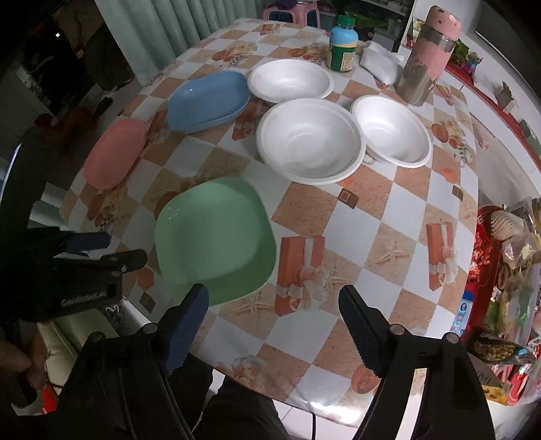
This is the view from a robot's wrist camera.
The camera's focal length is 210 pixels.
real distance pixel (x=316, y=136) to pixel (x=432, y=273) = 9.8 inches
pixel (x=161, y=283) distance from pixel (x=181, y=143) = 8.4 inches
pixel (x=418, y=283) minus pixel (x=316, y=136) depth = -2.2 inches
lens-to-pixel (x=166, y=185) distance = 10.7 inches
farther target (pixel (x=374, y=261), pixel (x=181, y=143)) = pixel (x=181, y=143)
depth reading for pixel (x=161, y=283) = 9.4 inches
